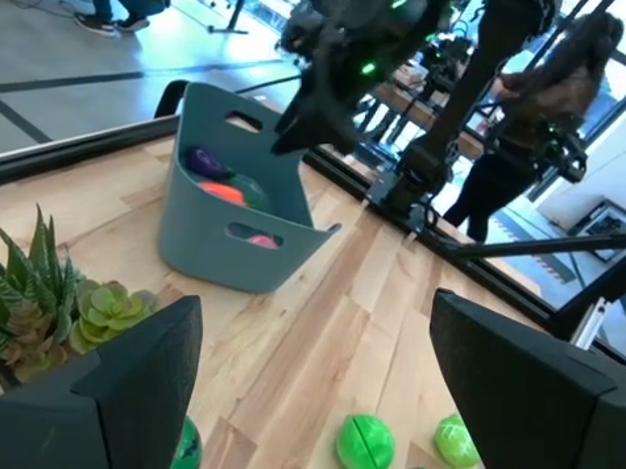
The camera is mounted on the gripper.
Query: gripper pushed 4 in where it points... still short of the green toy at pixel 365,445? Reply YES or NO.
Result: YES
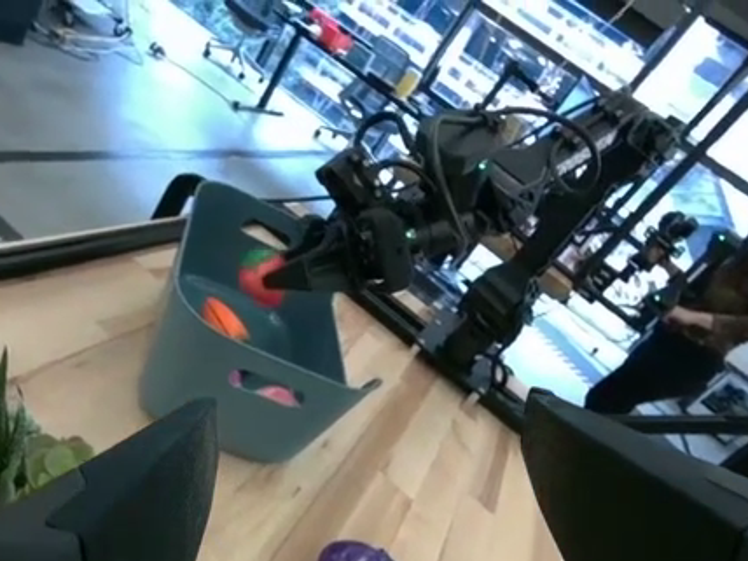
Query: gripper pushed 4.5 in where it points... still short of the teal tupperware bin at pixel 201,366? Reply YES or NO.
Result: YES
